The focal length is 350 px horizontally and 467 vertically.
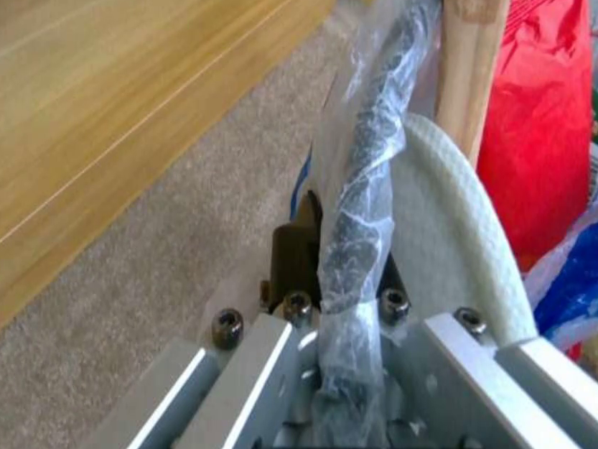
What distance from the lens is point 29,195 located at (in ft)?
0.885

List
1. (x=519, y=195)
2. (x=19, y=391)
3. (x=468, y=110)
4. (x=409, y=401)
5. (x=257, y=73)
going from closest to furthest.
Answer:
1. (x=409, y=401)
2. (x=468, y=110)
3. (x=519, y=195)
4. (x=19, y=391)
5. (x=257, y=73)

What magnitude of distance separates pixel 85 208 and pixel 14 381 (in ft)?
0.423

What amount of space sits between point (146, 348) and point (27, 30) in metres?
0.256

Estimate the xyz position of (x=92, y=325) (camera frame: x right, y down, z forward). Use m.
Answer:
(-0.203, 0.074, 0.332)

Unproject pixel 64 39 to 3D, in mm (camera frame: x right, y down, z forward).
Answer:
(-229, -136, 329)

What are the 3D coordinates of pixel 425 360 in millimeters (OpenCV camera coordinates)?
(31, 25, 86)

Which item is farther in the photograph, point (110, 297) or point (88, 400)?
point (110, 297)

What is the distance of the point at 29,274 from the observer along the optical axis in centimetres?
30.2

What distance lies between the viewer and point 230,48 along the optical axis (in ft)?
1.282

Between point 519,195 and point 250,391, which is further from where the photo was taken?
point 519,195

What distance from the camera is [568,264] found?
0.134 m

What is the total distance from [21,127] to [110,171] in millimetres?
73

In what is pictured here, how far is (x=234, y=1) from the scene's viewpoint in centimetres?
41.8

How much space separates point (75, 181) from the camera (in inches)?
11.38

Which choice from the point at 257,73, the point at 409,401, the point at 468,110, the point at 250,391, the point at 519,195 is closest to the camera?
the point at 250,391

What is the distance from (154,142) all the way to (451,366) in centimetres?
35.0

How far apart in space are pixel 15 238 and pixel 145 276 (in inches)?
4.75

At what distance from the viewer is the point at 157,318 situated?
352 millimetres

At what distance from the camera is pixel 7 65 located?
0.302 m

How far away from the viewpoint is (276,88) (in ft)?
1.677

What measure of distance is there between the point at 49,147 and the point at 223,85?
7.78 inches

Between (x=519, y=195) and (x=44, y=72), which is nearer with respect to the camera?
(x=519, y=195)
